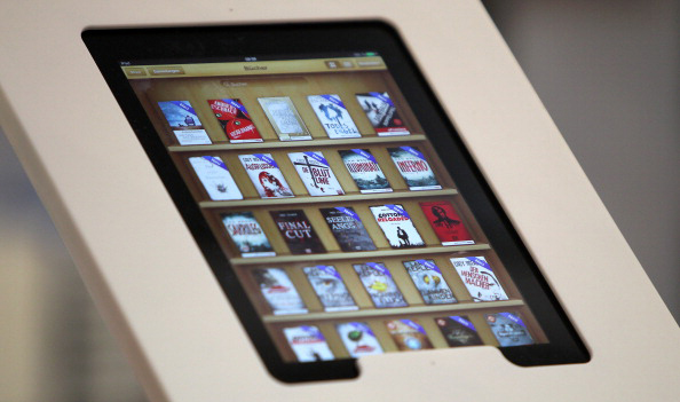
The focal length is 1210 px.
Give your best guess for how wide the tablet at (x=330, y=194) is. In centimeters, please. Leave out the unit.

15.7

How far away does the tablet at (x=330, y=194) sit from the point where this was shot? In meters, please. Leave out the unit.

0.570

